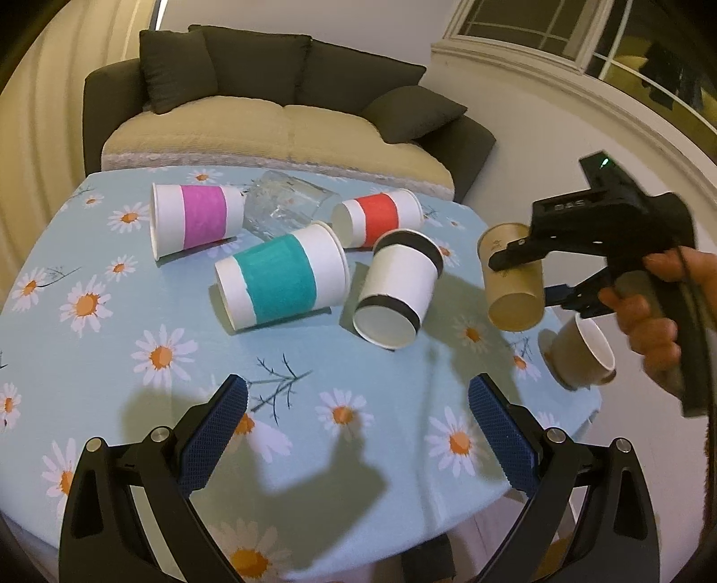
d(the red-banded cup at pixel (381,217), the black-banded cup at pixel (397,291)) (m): 0.118
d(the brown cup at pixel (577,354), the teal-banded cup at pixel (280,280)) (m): 0.345
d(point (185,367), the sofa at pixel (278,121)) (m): 0.812
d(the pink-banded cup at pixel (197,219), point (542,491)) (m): 0.275
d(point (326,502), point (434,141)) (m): 1.117
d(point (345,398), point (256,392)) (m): 0.065
